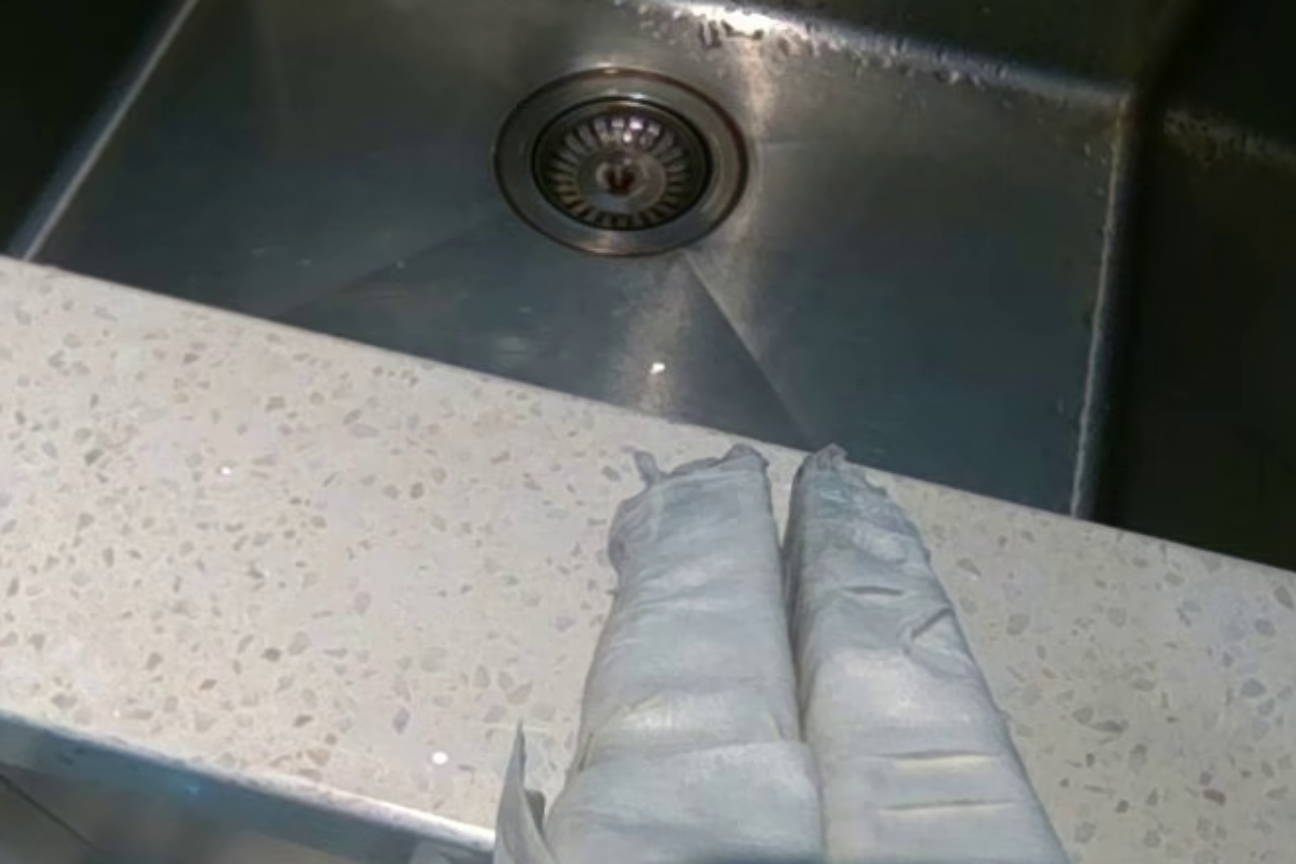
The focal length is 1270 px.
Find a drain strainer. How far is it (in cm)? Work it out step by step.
Pixel: (620, 158)
Edge pixels: (496, 161), (744, 161)
Apparent span = 744 - 496 = 248 px
True span ≈ 12.0 cm
Depth = focal length × true span / apparent span = 1270 × 12.0 / 248 = 61.5 cm
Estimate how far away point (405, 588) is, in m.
0.250
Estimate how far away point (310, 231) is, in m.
0.584
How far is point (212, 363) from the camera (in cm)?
27.0
